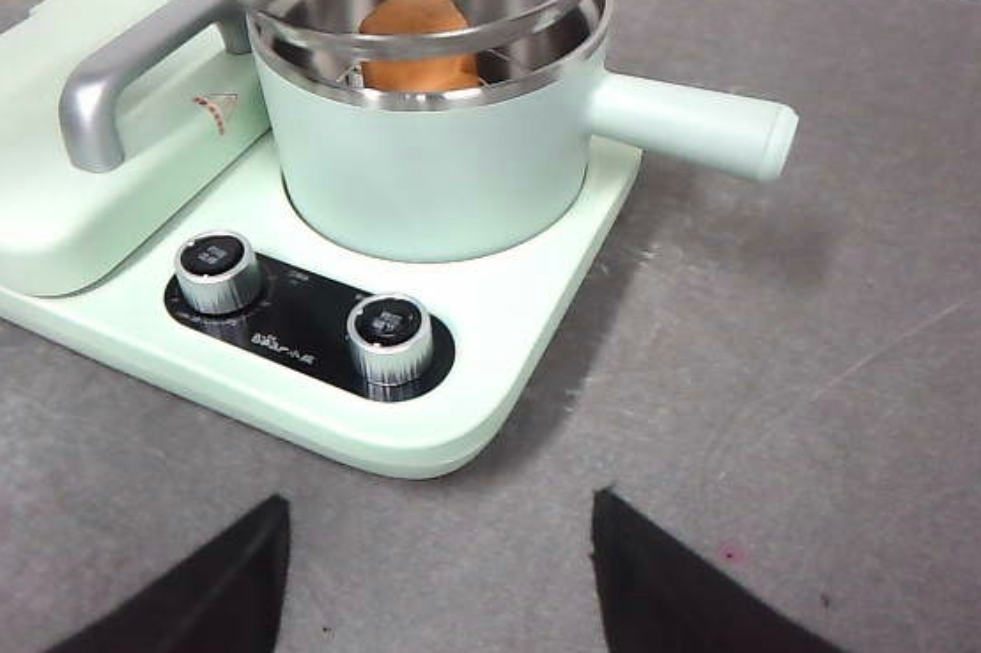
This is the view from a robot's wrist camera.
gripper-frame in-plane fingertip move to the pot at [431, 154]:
0.2cm to the left and 2.2cm up
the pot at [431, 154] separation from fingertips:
21.5cm
